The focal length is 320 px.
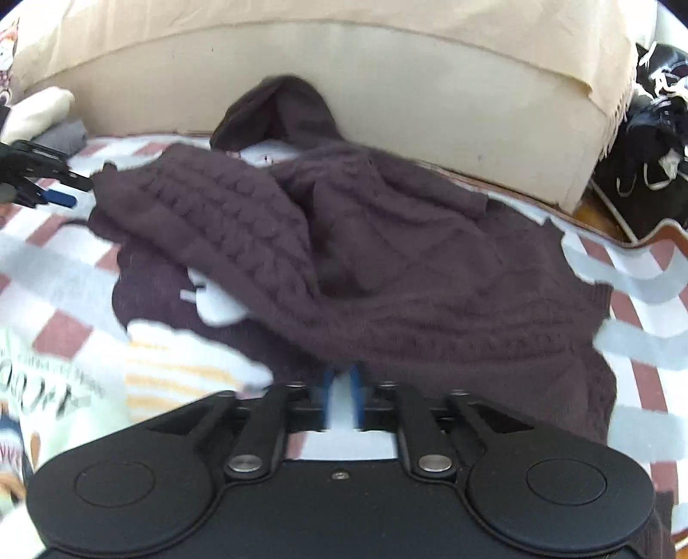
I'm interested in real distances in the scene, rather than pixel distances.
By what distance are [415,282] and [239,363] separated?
17.2 centimetres

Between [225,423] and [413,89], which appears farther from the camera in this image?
[413,89]

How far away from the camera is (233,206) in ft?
1.042

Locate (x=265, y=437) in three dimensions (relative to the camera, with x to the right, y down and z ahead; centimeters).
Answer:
(-1.7, 3.2, 6.6)

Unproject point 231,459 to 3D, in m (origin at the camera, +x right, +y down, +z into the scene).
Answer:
(-0.022, 0.034, 0.057)

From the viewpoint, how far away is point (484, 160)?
50.0 centimetres

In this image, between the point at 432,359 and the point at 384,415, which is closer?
the point at 384,415

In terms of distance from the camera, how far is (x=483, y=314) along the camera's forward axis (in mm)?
279

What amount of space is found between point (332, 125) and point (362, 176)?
21.7 cm

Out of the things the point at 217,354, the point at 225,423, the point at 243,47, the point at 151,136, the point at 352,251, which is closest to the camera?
the point at 225,423

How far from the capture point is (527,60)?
0.344 m

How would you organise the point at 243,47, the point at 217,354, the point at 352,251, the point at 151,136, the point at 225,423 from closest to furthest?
the point at 225,423
the point at 217,354
the point at 352,251
the point at 243,47
the point at 151,136

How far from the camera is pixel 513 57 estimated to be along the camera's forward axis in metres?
0.350

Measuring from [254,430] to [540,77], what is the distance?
597 mm

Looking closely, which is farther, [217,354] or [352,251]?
[352,251]

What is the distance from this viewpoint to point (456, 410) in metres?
0.078

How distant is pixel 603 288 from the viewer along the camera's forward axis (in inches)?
13.46

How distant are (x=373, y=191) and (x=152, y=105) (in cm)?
57.1

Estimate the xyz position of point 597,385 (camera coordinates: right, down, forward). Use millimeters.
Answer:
(259, 92, 234)

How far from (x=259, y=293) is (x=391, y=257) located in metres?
0.129

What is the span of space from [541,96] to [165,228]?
0.596 m

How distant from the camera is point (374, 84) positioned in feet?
1.479

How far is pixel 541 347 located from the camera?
0.843 feet
